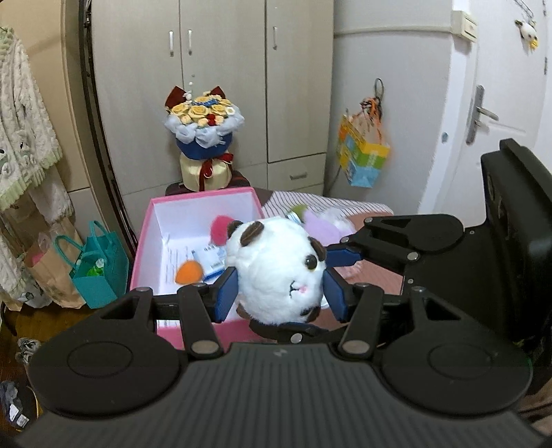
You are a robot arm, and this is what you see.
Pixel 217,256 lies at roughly 464mm from the camera.
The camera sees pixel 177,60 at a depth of 809mm.
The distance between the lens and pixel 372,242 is 180mm.
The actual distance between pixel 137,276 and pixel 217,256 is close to 178mm.
